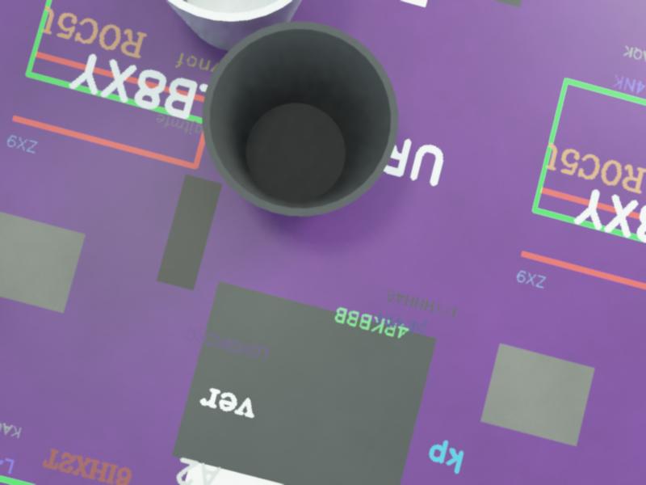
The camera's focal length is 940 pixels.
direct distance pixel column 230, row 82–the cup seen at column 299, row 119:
7.3 cm
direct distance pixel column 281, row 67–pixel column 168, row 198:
8.9 cm
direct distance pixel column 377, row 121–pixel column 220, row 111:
6.4 cm
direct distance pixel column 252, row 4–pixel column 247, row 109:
6.1 cm
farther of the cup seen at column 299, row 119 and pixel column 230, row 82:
the cup seen at column 299, row 119
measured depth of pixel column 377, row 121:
38.6 cm
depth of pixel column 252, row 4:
45.0 cm
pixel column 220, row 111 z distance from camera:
38.0 cm
